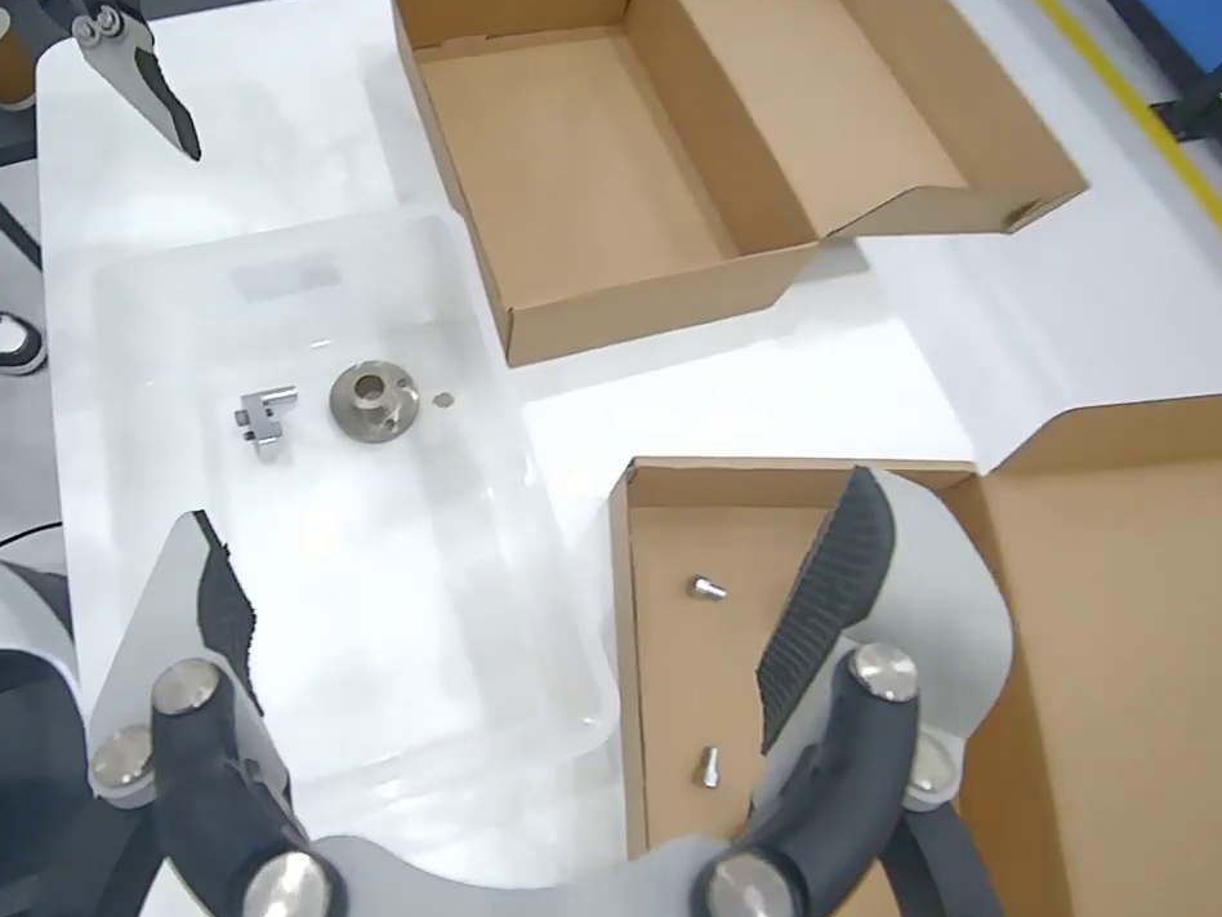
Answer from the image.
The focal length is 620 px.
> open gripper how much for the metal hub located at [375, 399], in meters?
about 0.054 m
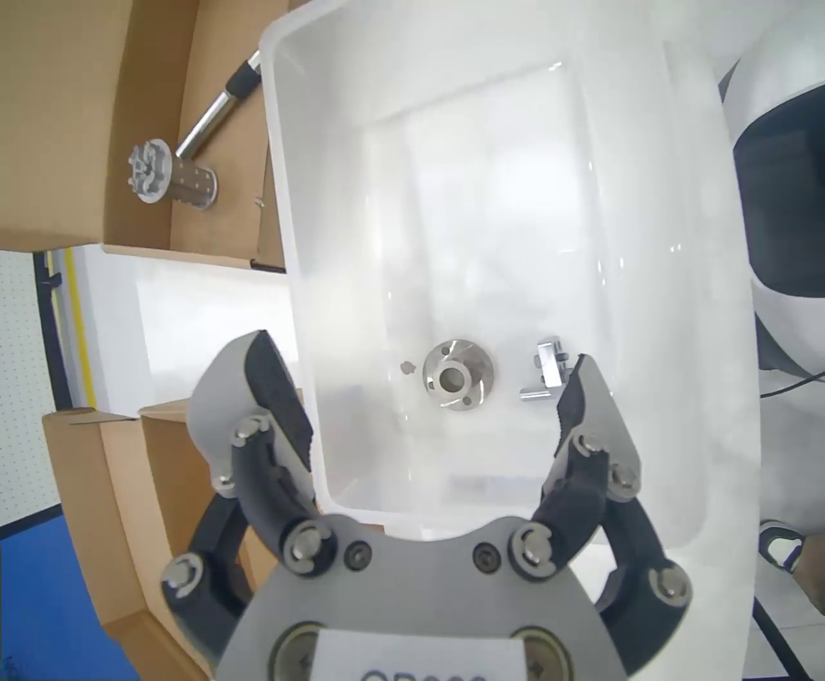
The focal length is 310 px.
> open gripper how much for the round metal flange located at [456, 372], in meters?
about 0.054 m
